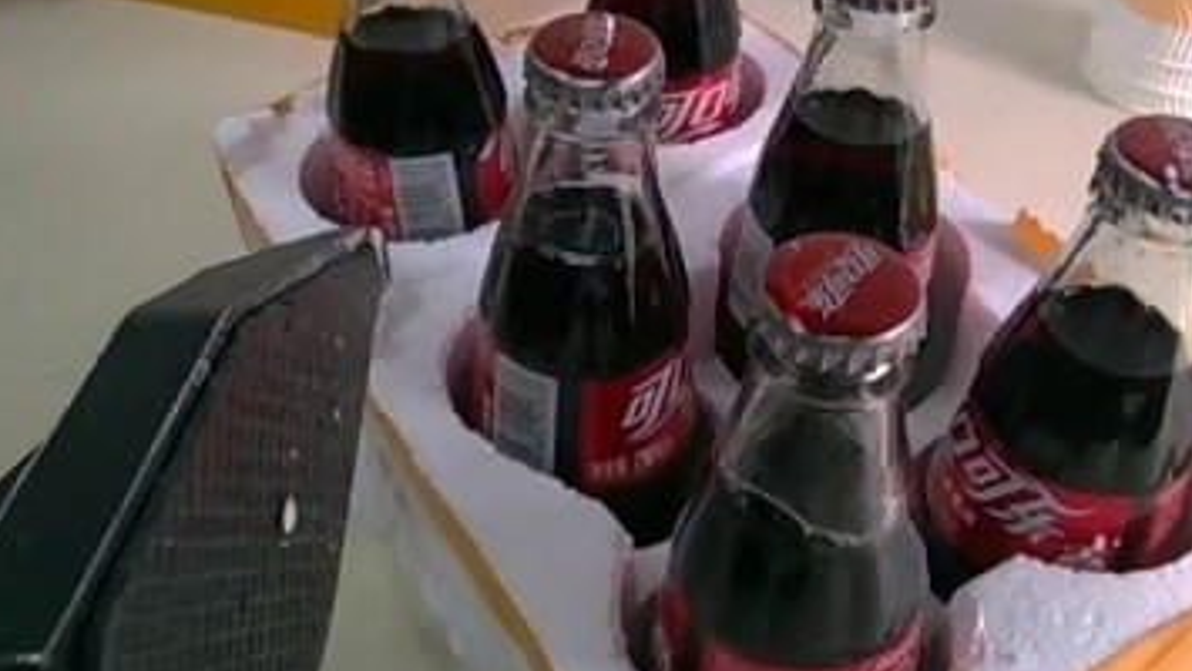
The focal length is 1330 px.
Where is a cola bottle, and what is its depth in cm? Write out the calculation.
Position in the image: (1069, 451)
Opposite edges: (1041, 557), (1128, 123)
Size in the image = sqrt((1128 - 1041)^2 + (557 - 123)^2) = 443 px
Actual size: about 9.1 cm
Depth = focal length * actual size / size in the image = 1330 * 9.1 / 443 = 27.3 cm
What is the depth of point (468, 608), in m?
0.289
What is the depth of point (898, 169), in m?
0.314
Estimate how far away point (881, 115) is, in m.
0.309
